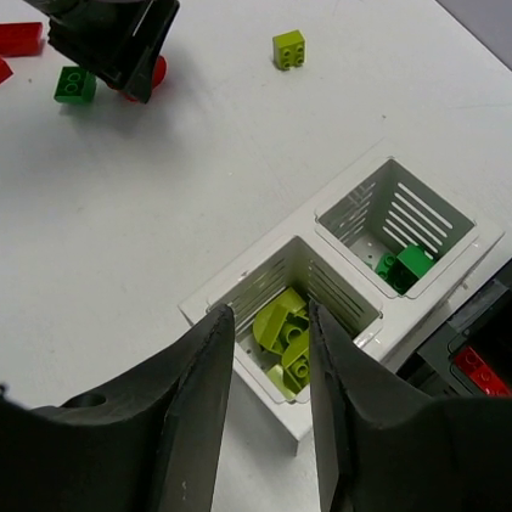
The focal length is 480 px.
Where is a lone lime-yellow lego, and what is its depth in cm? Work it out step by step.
Location: (290, 49)
Opposite edges: (288, 32), (288, 69)
Size in the image = 69 - 32 = 37 px
Actual size ≈ 4.0 cm
Depth = focal length · actual size / size in the image = 480 · 4.0 / 37 = 51.9 cm
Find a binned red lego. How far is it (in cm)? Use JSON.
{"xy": [483, 371], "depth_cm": 35.8}
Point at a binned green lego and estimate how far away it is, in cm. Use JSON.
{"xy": [406, 262], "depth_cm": 36.2}
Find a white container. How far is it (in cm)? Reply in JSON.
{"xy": [356, 186], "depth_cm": 32.4}
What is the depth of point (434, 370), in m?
0.270
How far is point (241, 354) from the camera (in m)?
0.274
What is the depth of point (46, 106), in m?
0.531
